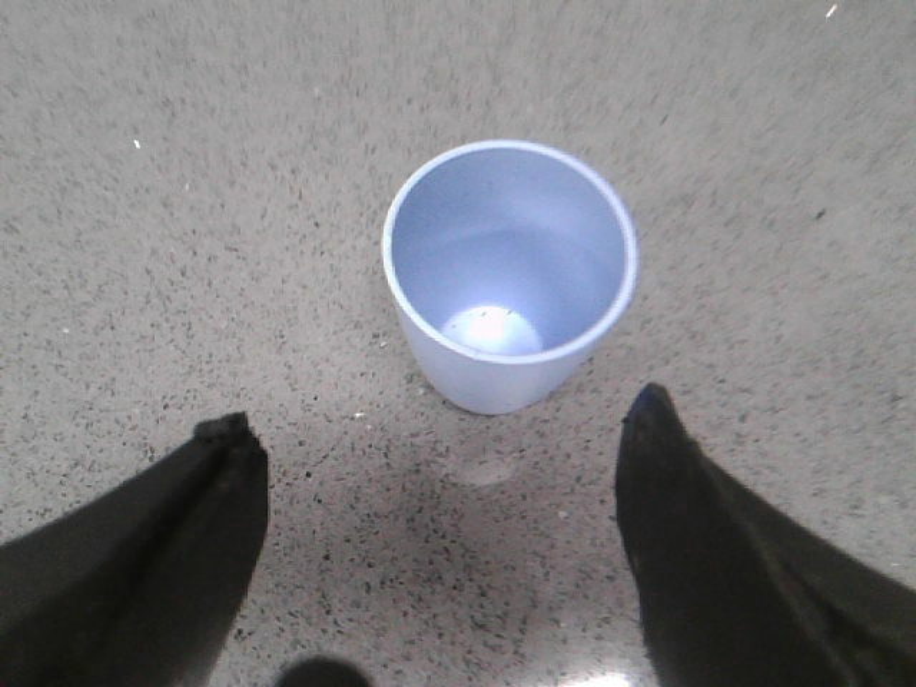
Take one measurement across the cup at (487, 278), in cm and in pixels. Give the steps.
True size ≈ 7.8 cm
Endpoints: (398, 314), (630, 221)
Size in pixels = √((630 − 398)² + (314 − 221)²) = 250 px
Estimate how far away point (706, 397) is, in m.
0.307
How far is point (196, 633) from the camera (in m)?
0.087
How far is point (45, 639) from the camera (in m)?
0.062
